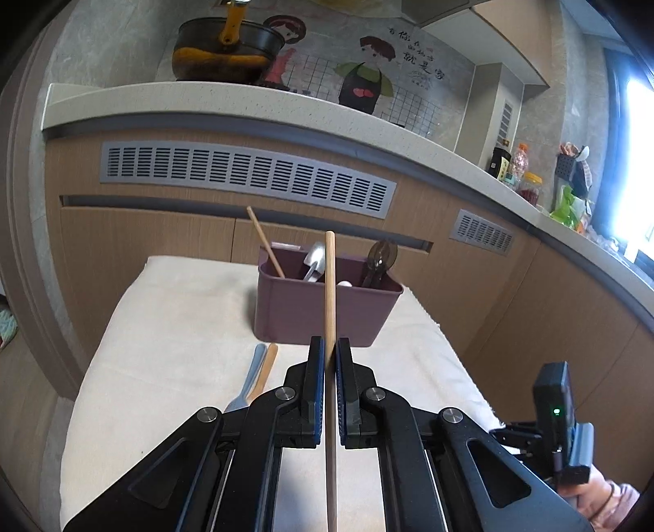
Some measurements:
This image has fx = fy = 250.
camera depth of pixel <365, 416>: 7.4 cm
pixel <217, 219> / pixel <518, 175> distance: 106.1 cm
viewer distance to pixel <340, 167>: 41.5 cm
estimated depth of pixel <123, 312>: 26.6 cm
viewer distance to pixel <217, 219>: 41.2 cm
